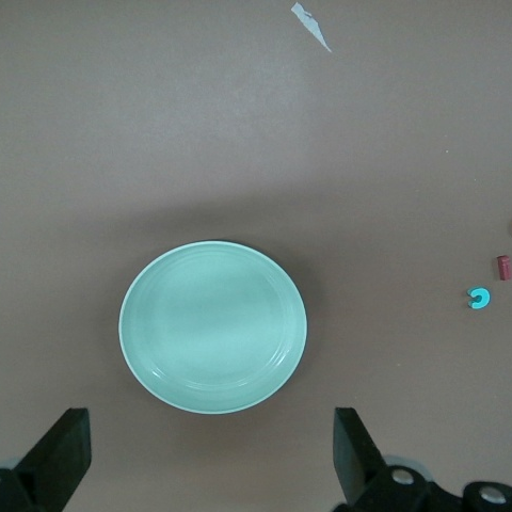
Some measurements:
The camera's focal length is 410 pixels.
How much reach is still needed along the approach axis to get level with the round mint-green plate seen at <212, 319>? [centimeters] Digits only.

28.8

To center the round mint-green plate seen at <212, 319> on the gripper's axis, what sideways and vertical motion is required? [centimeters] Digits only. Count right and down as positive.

[-1.9, 2.8]

